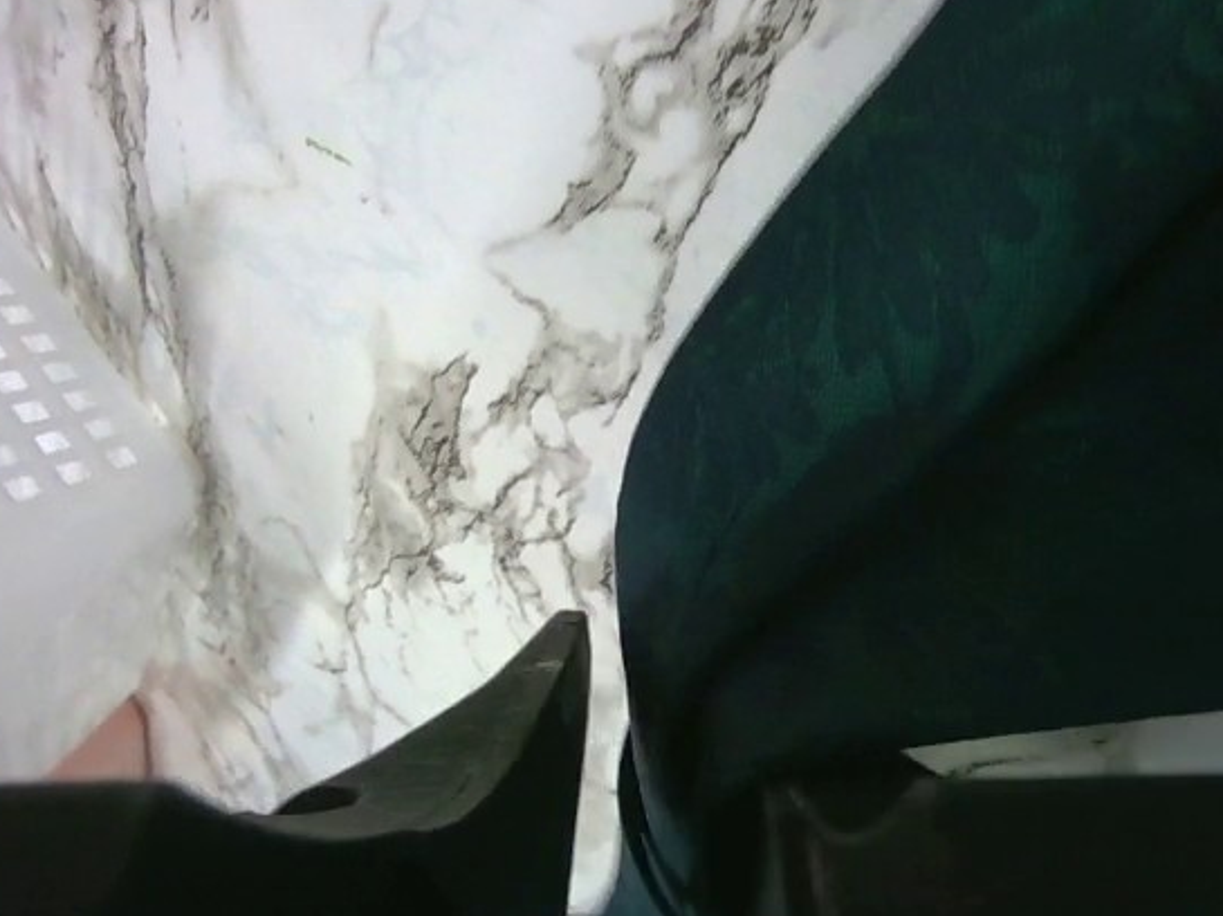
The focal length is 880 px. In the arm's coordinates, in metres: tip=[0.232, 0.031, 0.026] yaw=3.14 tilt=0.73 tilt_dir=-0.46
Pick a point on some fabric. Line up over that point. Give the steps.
Fabric: at (1022, 443)
Spot straight below the gripper: (707, 588)
Gap right in the picture ≈ 0.051 m
Gap up in the picture ≈ 0.049 m
Picture right, in the arm's axes = (cos(yaw), sin(yaw)) = (cos(3.14), sin(3.14)) = (-1.000, 0.002)
Picture up, in the arm's axes = (-sin(yaw), cos(yaw)) = (-0.002, -1.000)
Move = gap right * picture right + gap up * picture up = 0.051 * (-1.000, 0.002) + 0.049 * (-0.002, -1.000) = (-0.051, -0.049) m
New position = tip + move = (0.232, 0.031) + (-0.051, -0.049) = (0.181, -0.018) m
Length of the move = sqrt((-0.051)^2 + (-0.049)^2) = 0.071 m
Lined up already (within 0.02 m)? 0.071 >= 0.02, so no
